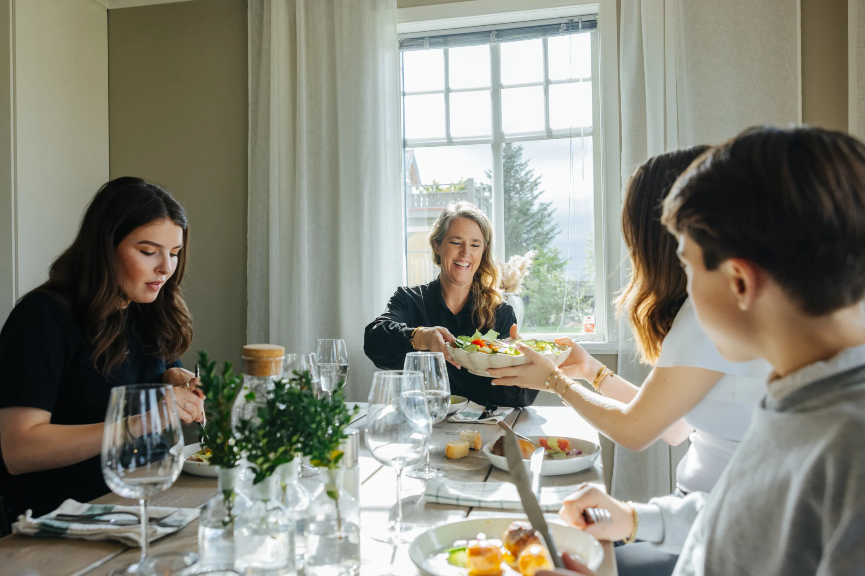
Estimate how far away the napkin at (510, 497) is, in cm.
112.6
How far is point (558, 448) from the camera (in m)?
1.432
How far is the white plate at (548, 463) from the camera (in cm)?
127.8
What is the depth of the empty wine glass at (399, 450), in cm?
89.1
